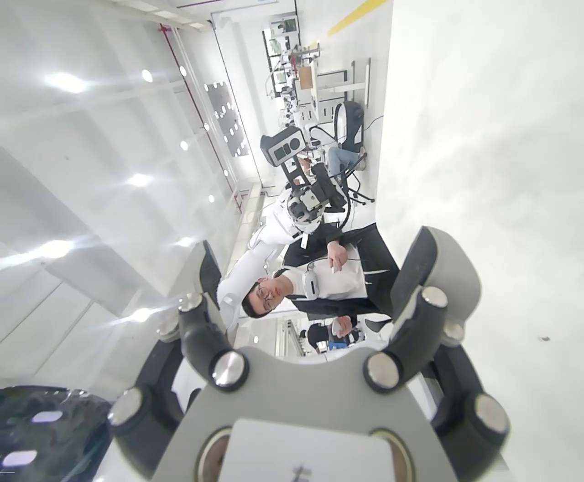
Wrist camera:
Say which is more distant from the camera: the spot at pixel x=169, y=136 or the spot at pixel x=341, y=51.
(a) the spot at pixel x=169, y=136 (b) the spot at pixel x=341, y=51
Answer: (a) the spot at pixel x=169, y=136
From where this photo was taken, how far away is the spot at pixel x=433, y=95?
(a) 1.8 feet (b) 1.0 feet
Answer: (b) 1.0 feet
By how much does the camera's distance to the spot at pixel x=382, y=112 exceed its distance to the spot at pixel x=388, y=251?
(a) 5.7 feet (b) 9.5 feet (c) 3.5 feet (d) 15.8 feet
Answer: (c) 3.5 feet
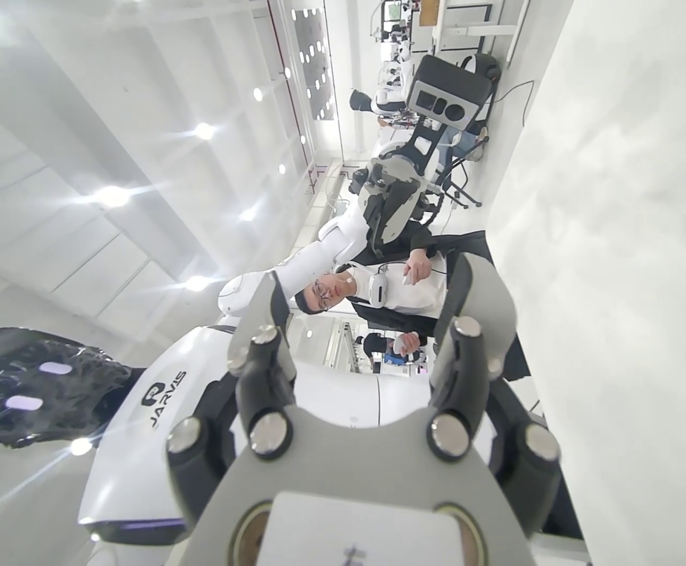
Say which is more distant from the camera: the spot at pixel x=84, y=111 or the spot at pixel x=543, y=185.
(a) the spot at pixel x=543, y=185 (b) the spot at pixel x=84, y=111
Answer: (b) the spot at pixel x=84, y=111
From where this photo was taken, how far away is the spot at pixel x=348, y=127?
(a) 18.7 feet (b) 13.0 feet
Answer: (a) 18.7 feet
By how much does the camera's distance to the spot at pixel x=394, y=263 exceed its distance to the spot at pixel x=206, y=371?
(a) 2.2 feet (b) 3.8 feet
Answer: (a) 2.2 feet
